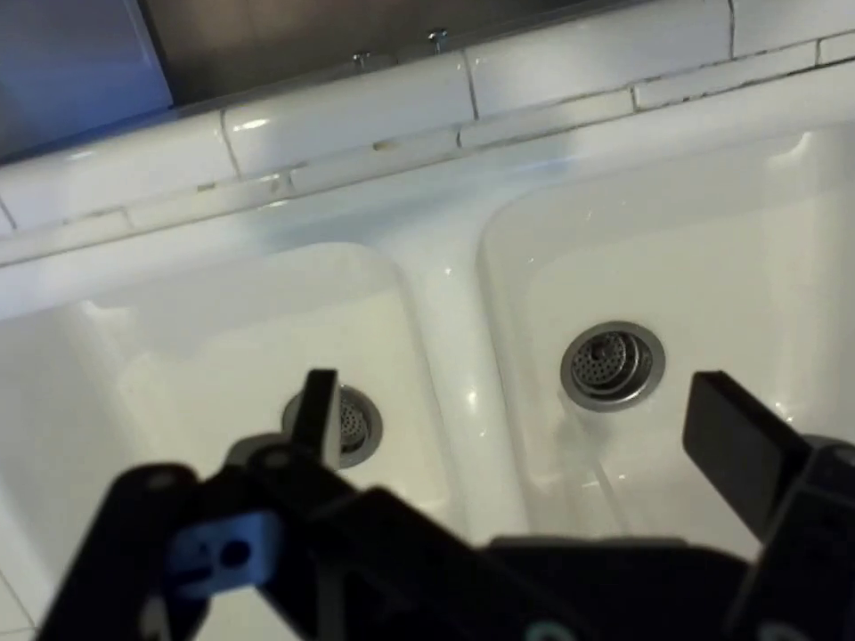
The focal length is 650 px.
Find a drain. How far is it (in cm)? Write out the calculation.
Pixel: (614, 357)
Edges: (561, 376), (663, 356)
Span in pixels = sqrt((663 - 561)^2 + (376 - 356)^2) = 104 px
True span ≈ 11.1 cm
Distance = focal length * true span / span in pixels = 650 * 11.1 / 104 = 69.4 cm
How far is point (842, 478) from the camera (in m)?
0.11
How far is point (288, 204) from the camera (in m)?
0.43
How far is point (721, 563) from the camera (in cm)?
9.3
